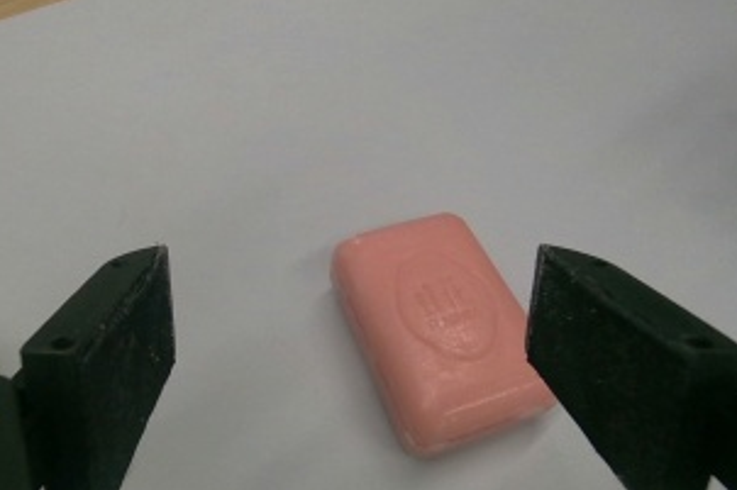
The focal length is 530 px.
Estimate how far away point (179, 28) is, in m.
0.321
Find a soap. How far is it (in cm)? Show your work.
Pixel: (438, 327)
Endpoints: (395, 226), (486, 434)
Size in pixels = sqrt((486 - 395)^2 + (434 - 226)^2) = 227 px
Physical size: about 7.5 cm
Depth = focal length * physical size / size in pixels = 530 * 7.5 / 227 = 17.5 cm
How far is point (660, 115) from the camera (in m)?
0.271
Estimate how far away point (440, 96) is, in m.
0.281
